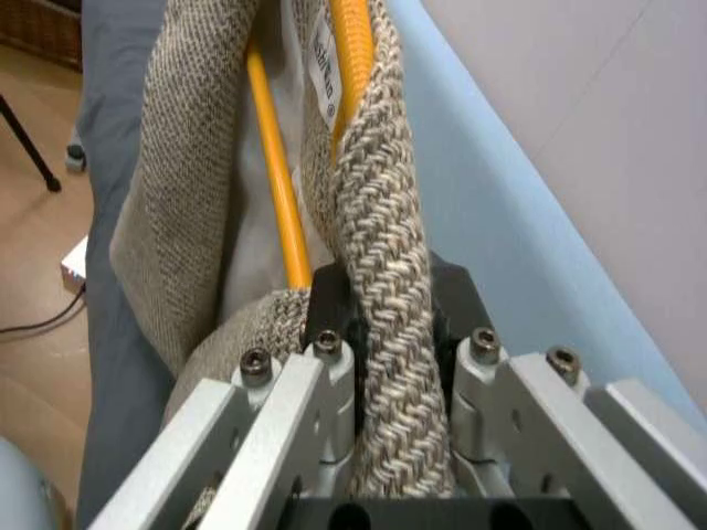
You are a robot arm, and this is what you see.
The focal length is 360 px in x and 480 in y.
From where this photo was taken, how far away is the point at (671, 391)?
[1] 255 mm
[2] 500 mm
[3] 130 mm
2
